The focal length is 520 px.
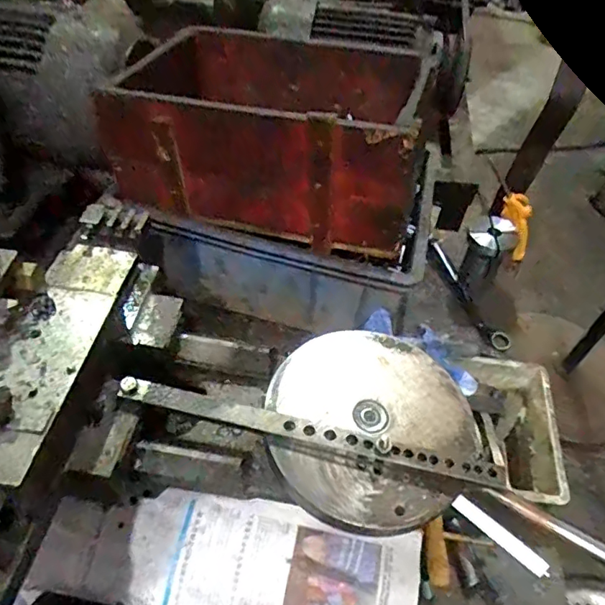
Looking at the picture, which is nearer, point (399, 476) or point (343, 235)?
point (399, 476)

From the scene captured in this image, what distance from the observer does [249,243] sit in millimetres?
617

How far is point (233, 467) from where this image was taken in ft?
1.473

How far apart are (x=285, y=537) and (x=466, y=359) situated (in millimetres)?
300

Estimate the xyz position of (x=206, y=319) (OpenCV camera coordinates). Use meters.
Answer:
(-0.135, 0.024, 0.729)

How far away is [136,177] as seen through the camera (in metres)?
0.657

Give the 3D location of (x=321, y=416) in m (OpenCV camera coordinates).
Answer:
(0.017, 0.103, 0.468)

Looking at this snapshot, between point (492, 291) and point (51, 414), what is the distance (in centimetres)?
62.3

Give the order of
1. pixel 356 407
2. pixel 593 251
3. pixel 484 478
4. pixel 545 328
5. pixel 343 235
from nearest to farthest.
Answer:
pixel 484 478, pixel 356 407, pixel 343 235, pixel 545 328, pixel 593 251

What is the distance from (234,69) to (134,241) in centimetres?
35.5

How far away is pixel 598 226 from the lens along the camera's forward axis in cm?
212.2

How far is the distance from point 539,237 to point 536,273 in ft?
0.476

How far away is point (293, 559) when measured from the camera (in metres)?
0.488

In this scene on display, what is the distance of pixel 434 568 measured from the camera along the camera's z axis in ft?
1.590

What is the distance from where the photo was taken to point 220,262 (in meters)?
0.657

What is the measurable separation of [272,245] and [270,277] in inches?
1.99

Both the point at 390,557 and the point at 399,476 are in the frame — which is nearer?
the point at 399,476

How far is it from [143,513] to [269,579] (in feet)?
0.449

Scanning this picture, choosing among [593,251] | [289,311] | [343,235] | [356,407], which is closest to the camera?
[356,407]

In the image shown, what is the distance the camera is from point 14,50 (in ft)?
1.991

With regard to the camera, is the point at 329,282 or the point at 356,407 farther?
the point at 329,282

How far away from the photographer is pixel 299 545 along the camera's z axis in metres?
0.494

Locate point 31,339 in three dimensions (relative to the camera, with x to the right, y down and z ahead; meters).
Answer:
(-0.224, 0.031, 0.427)
